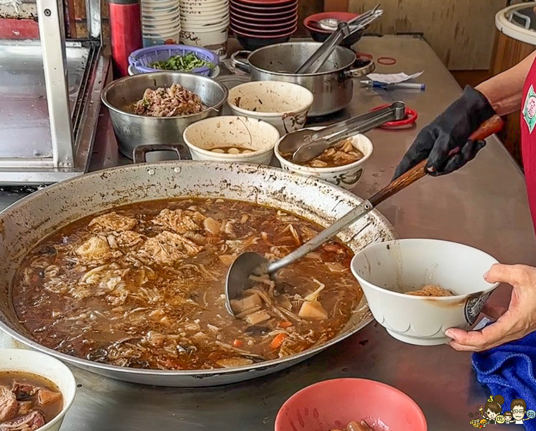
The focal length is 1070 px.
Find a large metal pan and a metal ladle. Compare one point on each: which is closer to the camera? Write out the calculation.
Large metal pan: at (318, 83), depth: about 198.9 cm
Metal ladle: at (268, 268), depth: about 154.7 cm
Comparison: 154.7 < 198.9
Answer: metal ladle
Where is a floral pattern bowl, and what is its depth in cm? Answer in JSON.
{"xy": [333, 172], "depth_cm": 168.4}
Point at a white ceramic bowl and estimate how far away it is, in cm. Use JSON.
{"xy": [418, 273], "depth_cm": 137.5}
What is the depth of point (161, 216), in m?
1.68
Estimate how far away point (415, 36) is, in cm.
261.8
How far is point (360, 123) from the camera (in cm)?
179.6
